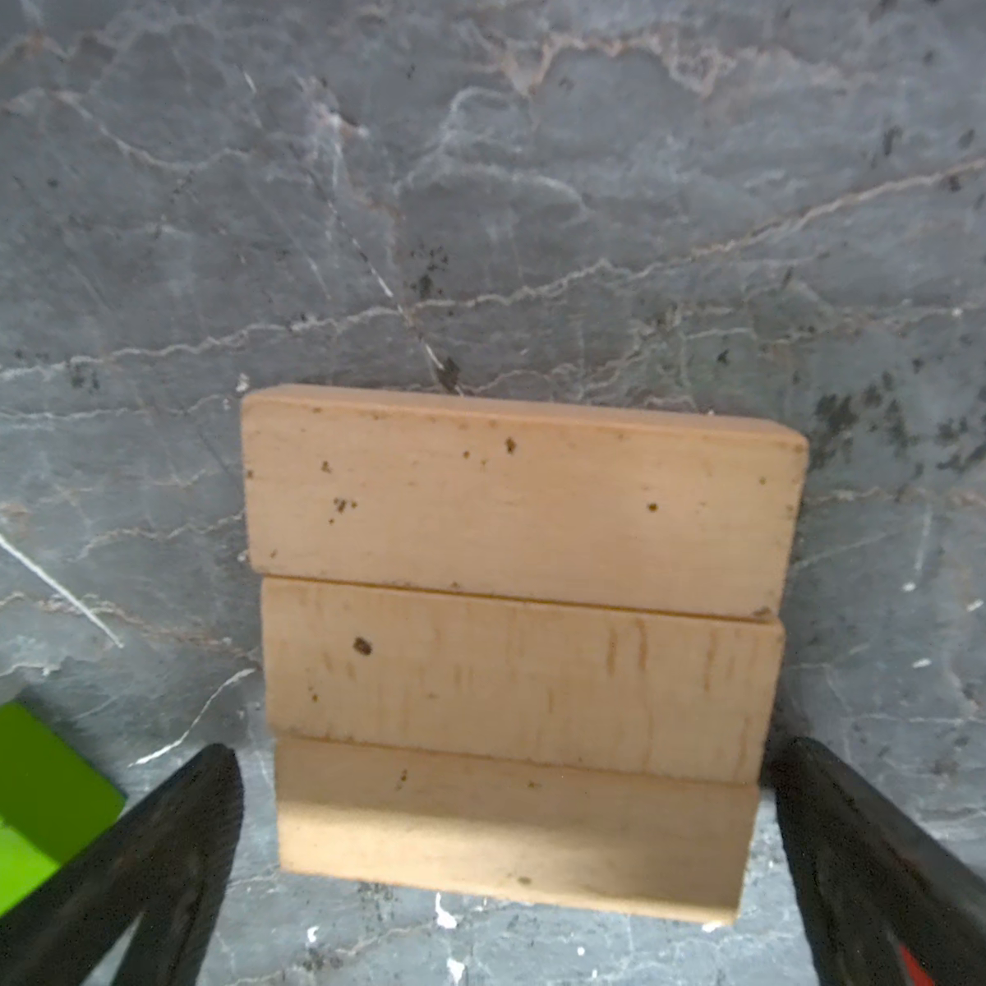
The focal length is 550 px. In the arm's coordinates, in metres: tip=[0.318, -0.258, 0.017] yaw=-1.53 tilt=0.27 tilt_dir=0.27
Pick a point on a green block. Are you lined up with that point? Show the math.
Green block: pixel (4, 803)
Going straight down, the gripper lands at: (505, 786)
Gap right in the picture ≈ -0.086 m
Gap up in the picture ≈ -0.002 m
Picture right, in the arm's axes = (cos(yaw), sin(yaw)) = (cos(-1.53), sin(-1.53)) = (0.041, -0.999)
Picture up, in the arm's axes = (-sin(yaw), cos(yaw)) = (0.999, 0.041)
Move = gap right × picture right + gap up × picture up = -0.086 × (0.041, -0.999) + (-0.002) × (0.999, 0.041) = (-0.006, 0.086) m
New position = tip + move = (0.318, -0.258) + (-0.006, 0.086) = (0.312, -0.172) m
Length of the move = √((-0.006)² + 0.086²) = 0.086 m
Lined up (within 0.02 m)? 0.086 ≥ 0.02, so no
